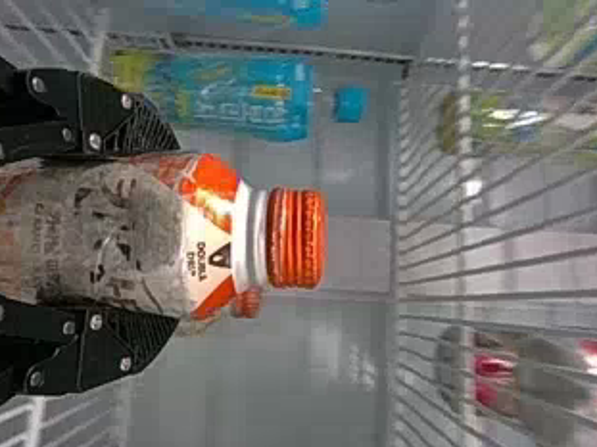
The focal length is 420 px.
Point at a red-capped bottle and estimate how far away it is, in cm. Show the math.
Location: (144, 235)
Endpoints: (144, 156), (144, 309)
Span in the image = 309 - 156 = 153 px
Physical span: about 5.5 cm
Depth = focal length * physical span / span in the image = 420 * 5.5 / 153 = 15.1 cm
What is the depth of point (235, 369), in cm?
46.0
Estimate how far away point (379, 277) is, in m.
0.47
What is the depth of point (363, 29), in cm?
44.7
